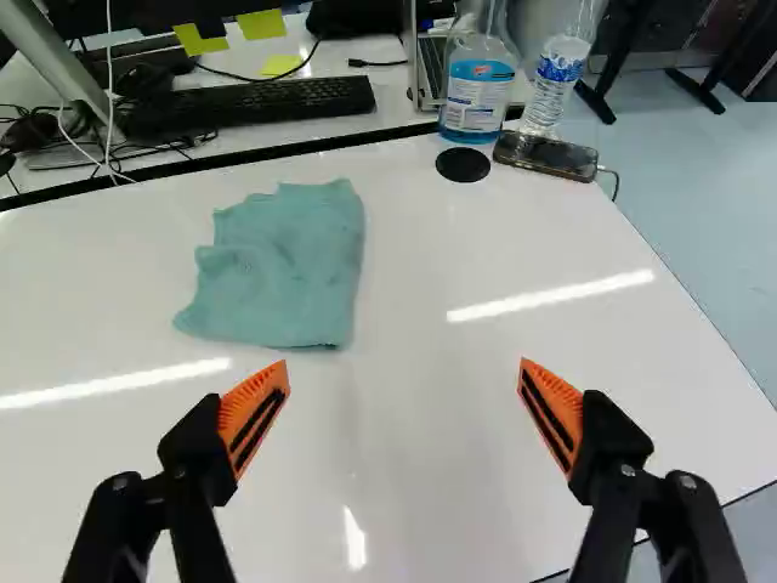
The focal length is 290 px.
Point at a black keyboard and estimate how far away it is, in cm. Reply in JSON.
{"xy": [268, 102], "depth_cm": 51.3}
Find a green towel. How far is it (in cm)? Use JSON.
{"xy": [282, 266], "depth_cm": 35.3}
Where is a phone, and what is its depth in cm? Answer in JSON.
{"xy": [532, 152], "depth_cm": 47.5}
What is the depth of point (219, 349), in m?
0.321
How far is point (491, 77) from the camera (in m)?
0.413
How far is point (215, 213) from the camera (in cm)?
41.0
